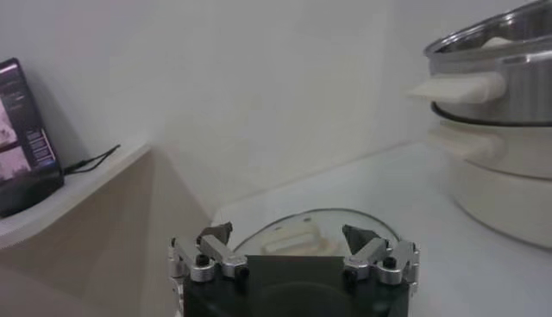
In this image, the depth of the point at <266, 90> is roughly 60.4 centimeters.
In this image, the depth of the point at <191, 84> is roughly 60.3 centimeters.
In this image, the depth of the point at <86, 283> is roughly 79.4 centimeters.
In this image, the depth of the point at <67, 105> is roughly 62.4 centimeters.
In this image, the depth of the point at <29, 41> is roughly 58.0 centimeters.
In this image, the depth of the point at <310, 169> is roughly 66.4 centimeters.
